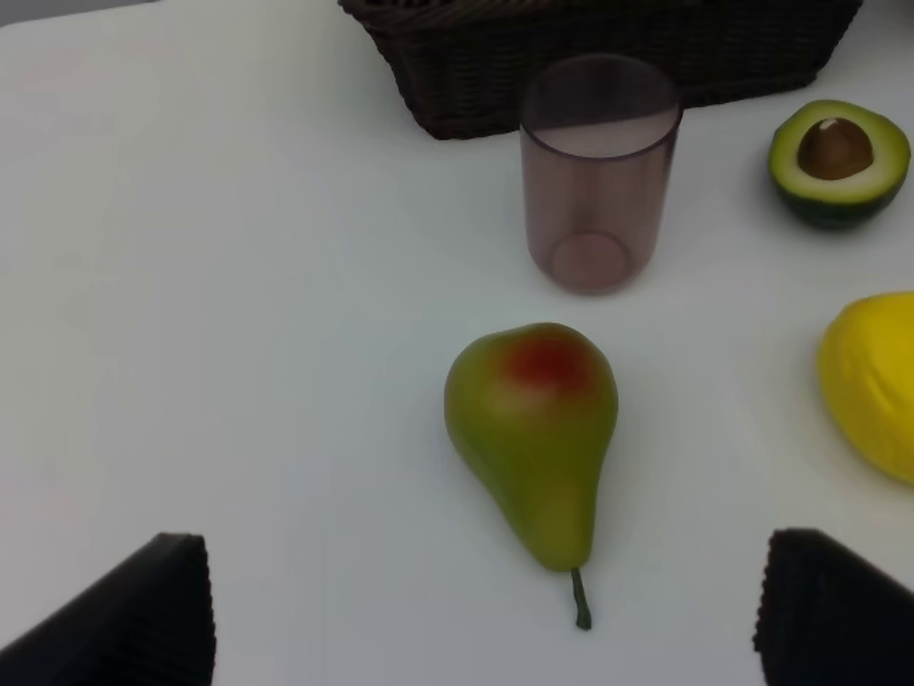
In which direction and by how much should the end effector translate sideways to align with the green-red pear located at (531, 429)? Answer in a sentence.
The horizontal offset in the image from the tool tip to the green-red pear located at (531, 429) is 0.023 m right.

